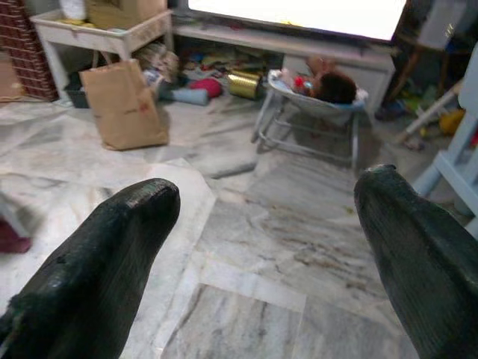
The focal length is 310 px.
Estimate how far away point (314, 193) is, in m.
1.190
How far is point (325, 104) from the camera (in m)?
1.052
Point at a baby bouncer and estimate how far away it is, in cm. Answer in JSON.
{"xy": [339, 115], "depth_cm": 110.7}
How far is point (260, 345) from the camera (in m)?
0.782
